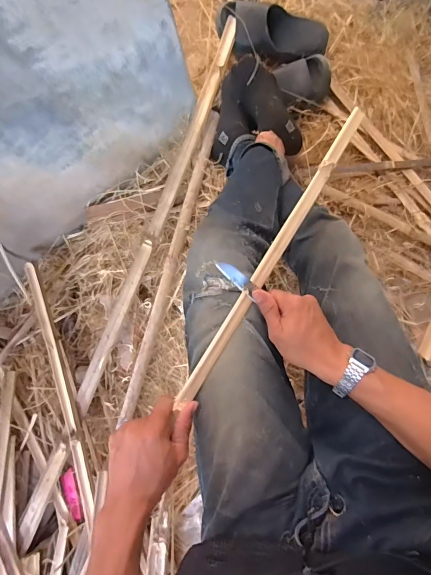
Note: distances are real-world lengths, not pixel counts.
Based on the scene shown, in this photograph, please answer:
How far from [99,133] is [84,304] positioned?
391mm

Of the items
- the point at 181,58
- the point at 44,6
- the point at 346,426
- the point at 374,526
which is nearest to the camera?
the point at 374,526

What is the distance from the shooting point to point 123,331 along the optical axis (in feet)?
2.88

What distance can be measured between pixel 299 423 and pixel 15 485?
0.66 meters

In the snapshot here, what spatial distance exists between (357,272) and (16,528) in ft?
2.73

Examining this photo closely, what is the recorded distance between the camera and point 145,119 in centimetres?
85.1

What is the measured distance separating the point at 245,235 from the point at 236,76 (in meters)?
0.51

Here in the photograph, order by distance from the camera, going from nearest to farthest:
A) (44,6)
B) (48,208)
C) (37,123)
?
(44,6) → (37,123) → (48,208)

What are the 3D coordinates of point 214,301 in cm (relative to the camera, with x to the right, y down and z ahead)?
(0.1, 1.8, 49.4)

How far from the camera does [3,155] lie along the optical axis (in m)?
0.70

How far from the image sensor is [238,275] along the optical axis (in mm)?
495

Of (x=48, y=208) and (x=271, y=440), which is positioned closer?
(x=271, y=440)

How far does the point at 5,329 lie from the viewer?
0.97 meters

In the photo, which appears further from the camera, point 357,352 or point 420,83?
point 420,83

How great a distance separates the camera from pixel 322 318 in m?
0.47

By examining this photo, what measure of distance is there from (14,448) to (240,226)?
0.70 metres

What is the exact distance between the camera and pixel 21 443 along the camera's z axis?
34.02 inches

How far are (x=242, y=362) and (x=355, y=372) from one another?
0.465ft

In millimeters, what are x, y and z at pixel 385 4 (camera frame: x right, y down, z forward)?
(498, -825, 1000)

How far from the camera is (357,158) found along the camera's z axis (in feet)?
2.85

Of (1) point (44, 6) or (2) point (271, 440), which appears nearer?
(2) point (271, 440)

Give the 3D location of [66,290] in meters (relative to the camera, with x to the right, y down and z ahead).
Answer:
(-0.354, 0.006, 0.938)

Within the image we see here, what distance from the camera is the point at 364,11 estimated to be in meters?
0.95
